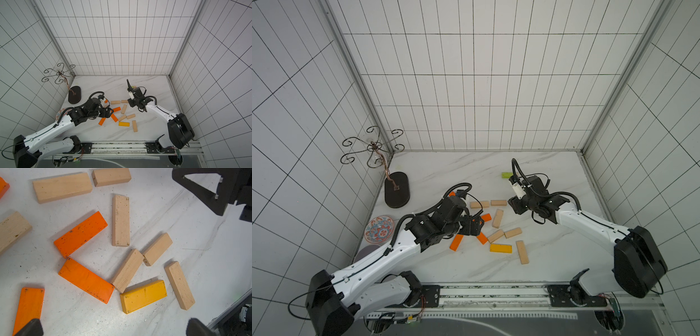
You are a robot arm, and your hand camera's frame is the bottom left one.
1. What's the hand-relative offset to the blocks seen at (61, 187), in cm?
left 8 / up 5 / forward 19
